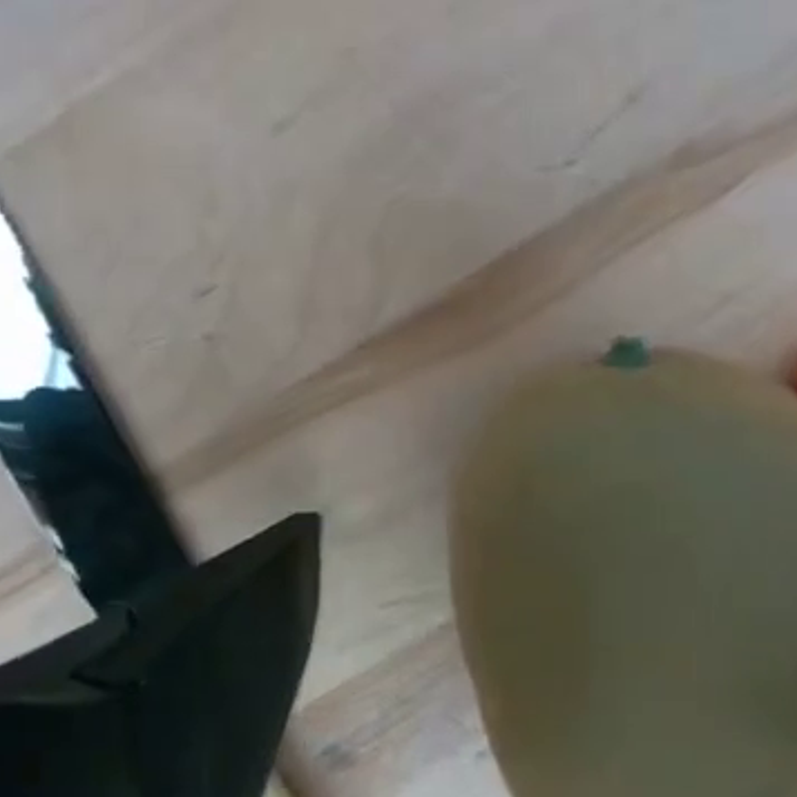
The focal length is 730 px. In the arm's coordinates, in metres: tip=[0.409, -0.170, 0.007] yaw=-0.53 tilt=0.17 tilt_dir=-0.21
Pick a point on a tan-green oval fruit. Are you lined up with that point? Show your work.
Tan-green oval fruit: pixel (664, 557)
Going straight down, the gripper lands at: (554, 535)
Gap right in the picture ≈ 0.005 m
Gap up in the picture ≈ 0.012 m (measured parallel to the ground, though from here the point appears below the landing spot)
Picture right, in the arm's axes = (cos(yaw), sin(yaw)) = (cos(-0.53), sin(-0.53)) = (0.863, -0.506)
Picture up, in the arm's axes = (-sin(yaw), cos(yaw)) = (0.506, 0.863)
Move = gap right × picture right + gap up × picture up = 0.005 × (0.863, -0.506) + 0.012 × (0.506, 0.863) = (0.010, 0.008) m
Goal = tip + move = (0.409, -0.170) + (0.010, 0.008) = (0.419, -0.162) m
Length of the move = √(0.010² + 0.008²) = 0.013 m
Lined up (within 0.02 m)? 0.013 < 0.02, so yes
